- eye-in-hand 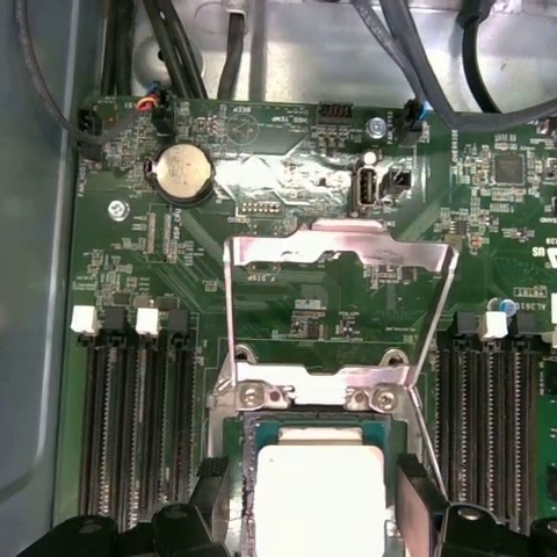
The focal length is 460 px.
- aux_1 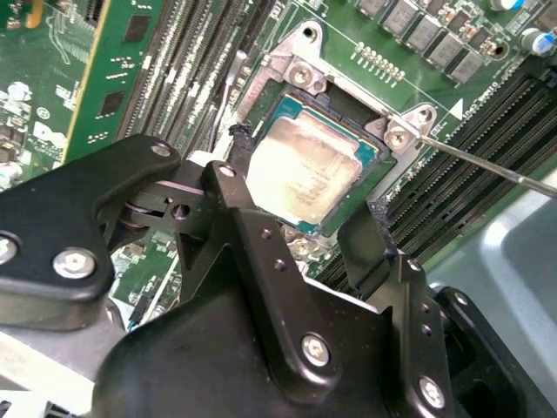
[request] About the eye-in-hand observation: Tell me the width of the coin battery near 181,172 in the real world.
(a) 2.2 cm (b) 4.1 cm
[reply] a
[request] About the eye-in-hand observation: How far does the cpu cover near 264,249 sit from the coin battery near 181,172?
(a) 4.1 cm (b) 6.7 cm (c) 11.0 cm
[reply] a
